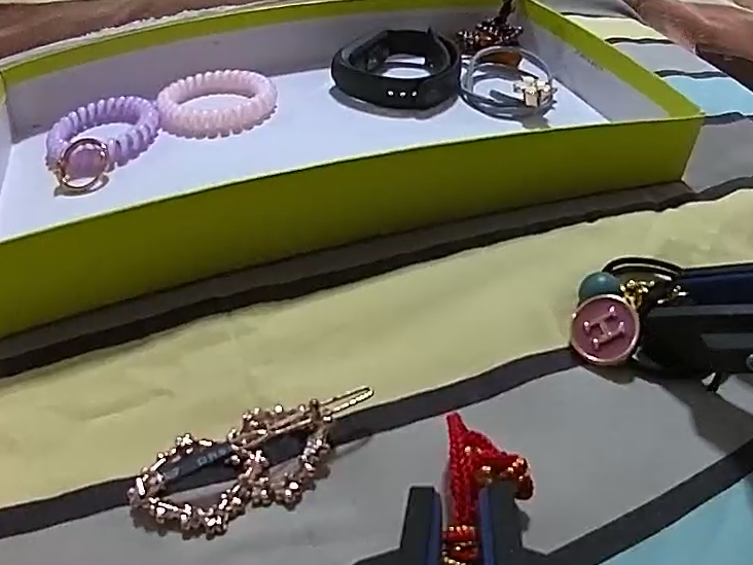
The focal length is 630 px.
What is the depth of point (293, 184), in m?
0.170
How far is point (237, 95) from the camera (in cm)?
26.0
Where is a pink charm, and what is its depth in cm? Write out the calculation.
Pixel: (605, 332)
Edge pixels: (596, 364), (614, 295)
Span in the image = √((614 - 596)² + (364 - 295)²) = 71 px
Physical span ≈ 2.0 cm
Depth = focal length · physical span / span in the image = 630 · 2.0 / 71 = 17.7 cm
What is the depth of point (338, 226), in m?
0.189
